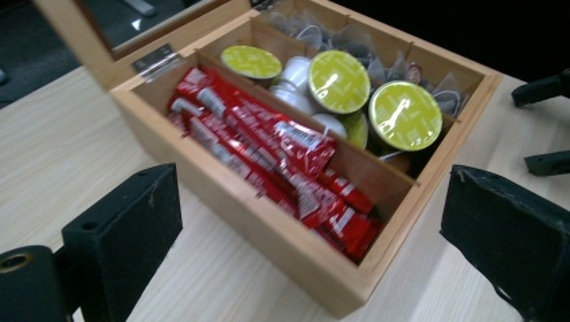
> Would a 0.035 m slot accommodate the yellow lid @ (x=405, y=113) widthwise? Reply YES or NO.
NO
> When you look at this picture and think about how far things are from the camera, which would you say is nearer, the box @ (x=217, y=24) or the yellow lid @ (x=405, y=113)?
yellow lid
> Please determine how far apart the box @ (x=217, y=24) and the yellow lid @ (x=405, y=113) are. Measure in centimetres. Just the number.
18.9
